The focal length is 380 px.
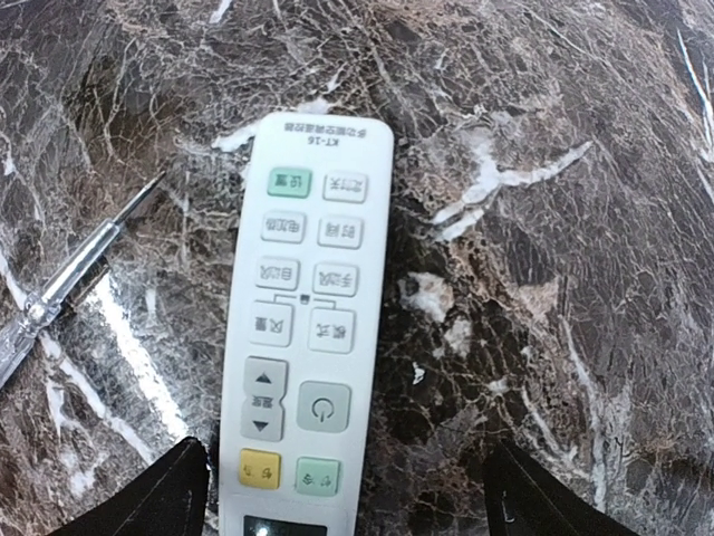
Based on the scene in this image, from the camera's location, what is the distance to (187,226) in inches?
4.25

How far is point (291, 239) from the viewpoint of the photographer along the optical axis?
0.288 feet

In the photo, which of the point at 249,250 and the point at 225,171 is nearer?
the point at 249,250

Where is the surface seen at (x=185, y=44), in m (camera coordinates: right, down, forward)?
(-0.059, -0.082, 0.115)

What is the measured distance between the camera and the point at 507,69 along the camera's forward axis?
11.6 cm

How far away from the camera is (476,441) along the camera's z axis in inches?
4.02

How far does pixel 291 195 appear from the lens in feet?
0.291

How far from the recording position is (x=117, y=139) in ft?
0.364

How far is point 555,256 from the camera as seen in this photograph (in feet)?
0.356

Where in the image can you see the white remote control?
(307, 336)

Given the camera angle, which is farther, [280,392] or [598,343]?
[598,343]

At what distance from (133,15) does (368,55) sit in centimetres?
10.2

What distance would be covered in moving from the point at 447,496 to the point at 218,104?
14.4 centimetres

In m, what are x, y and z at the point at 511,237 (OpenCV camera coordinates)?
(0.050, -0.010, 0.109)

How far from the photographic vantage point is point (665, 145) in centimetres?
11.4

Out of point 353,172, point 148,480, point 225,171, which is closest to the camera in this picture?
point 148,480

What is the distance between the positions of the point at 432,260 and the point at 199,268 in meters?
0.068

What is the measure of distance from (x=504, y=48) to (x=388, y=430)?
0.446 feet
